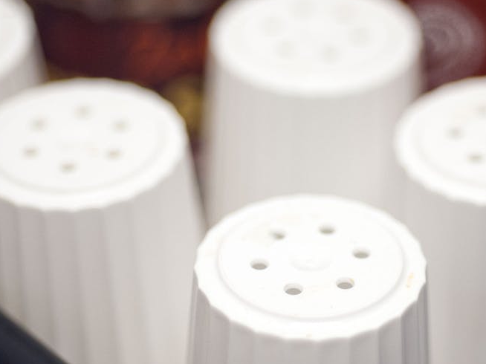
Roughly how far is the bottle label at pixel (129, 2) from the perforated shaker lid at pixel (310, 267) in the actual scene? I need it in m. 0.115
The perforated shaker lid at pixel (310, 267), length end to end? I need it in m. 0.036
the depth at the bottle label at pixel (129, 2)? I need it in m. 0.378
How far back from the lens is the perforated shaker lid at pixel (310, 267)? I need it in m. 0.282
